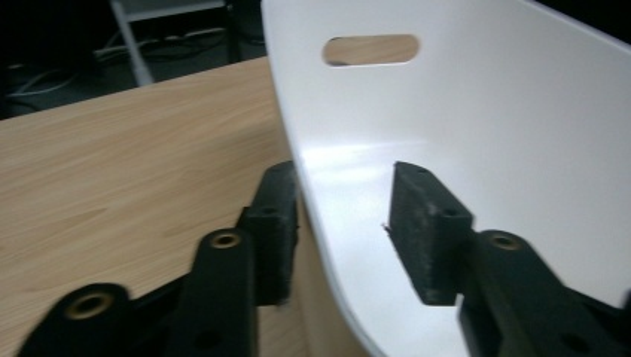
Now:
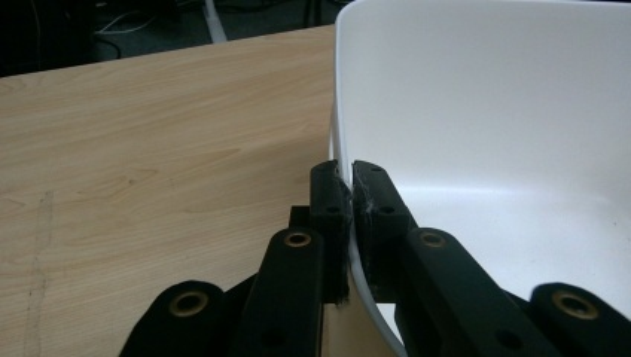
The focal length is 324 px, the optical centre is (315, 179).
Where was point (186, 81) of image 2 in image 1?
[56, 140]
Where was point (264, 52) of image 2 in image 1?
[148, 101]
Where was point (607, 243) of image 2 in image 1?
hidden
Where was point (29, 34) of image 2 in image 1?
out of view
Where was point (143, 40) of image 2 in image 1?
[65, 98]
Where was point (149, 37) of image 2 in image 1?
[72, 95]
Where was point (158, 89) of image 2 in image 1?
[21, 154]
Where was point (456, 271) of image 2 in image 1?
on the gripper
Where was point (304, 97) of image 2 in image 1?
[185, 141]
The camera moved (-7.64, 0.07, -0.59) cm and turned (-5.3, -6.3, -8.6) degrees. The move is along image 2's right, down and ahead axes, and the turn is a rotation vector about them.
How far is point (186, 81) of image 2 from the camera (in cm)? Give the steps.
In image 1: (56, 140)
Lens distortion: small
Corrected for the turn = (56, 140) rotated by (5.3, 6.3, 8.6) degrees = (116, 80)
Disparity in x = 116 - 186 = -70 px
Pixels from centre = 116 - 315 = -199 px
Depth = (focal length × move right - pixels from centre × move ahead) / disparity = (324 × (-7.64) - (-199) × (-0.59)) / (-70) = (-2475.36 - 117.41) / (-70) = -2592.77 / (-70) = 37.0 cm
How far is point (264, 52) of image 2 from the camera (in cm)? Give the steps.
In image 1: (148, 101)
Lens distortion: small
Corrected for the turn = (148, 101) rotated by (5.3, 6.3, 8.6) degrees = (202, 52)
Disparity in x = 202 - 264 = -62 px
Pixels from centre = 202 - 315 = -113 px
Depth = (focal length × move right - pixels from centre × move ahead) / disparity = (324 × (-7.64) - (-113) × (-0.59)) / (-62) = (-2475.36 - 66.67) / (-62) = -2542.03 / (-62) = 41.0 cm
